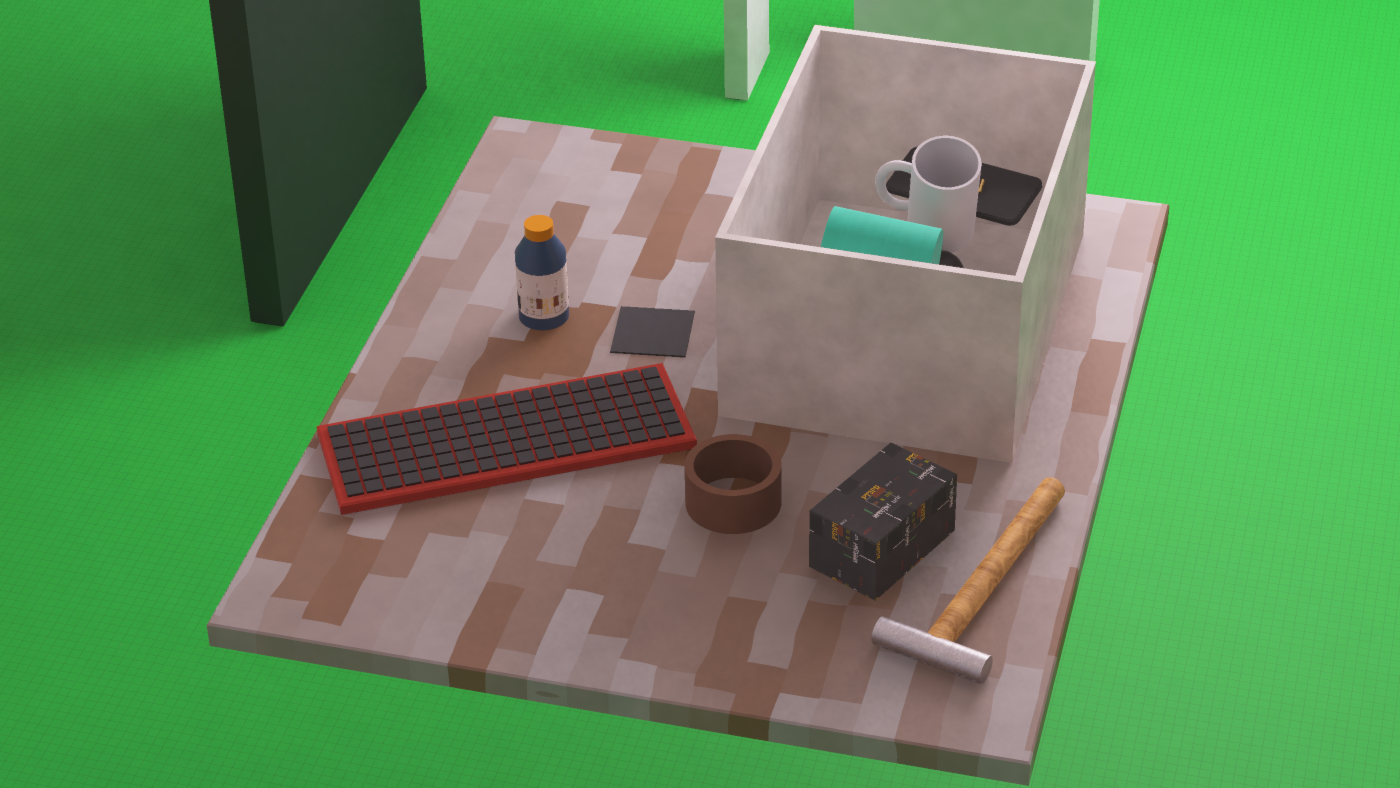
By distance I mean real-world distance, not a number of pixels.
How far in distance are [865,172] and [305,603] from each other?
84.2 centimetres

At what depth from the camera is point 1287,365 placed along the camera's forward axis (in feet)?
14.019

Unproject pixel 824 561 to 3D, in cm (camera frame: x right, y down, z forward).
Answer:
(11.7, 15.8, 296.5)

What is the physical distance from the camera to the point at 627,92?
4.835 metres

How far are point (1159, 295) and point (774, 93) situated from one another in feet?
2.460

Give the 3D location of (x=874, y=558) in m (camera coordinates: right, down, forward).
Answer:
(0.161, 0.152, 2.915)

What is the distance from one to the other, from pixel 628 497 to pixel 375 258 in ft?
4.968

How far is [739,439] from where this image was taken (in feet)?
10.045

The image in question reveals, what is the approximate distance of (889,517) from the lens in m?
2.930

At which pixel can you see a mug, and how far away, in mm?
(939, 188), 3171 mm

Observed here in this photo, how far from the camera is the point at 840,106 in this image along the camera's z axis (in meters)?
3.378

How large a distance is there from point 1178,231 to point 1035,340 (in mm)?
1445

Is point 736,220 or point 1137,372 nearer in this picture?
point 736,220

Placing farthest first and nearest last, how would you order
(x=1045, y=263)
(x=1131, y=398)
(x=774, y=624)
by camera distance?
(x=1131, y=398) > (x=1045, y=263) > (x=774, y=624)

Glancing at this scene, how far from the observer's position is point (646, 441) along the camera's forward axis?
3.116 meters

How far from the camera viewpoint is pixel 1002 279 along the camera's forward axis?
2.971 m

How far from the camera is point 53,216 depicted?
181.02 inches

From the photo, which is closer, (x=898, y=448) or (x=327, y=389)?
(x=898, y=448)

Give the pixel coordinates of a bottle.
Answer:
(541, 276)
